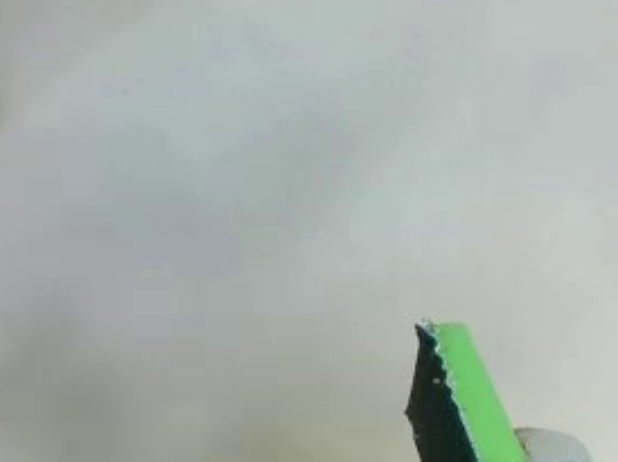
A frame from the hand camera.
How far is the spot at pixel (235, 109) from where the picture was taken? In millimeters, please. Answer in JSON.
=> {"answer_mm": 239}
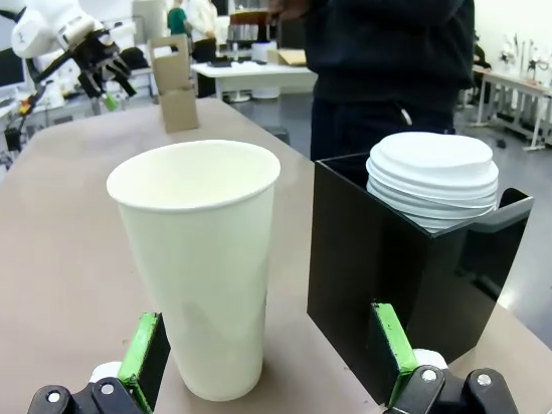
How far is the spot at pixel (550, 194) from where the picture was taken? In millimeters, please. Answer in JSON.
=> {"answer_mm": 2672}
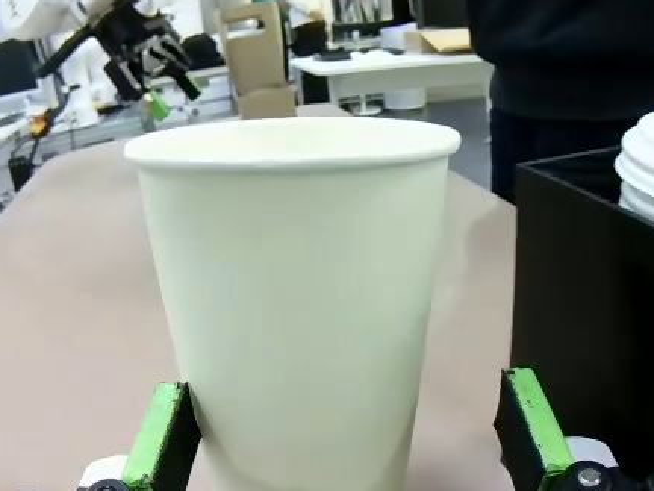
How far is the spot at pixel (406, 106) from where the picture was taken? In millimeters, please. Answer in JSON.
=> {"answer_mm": 4547}
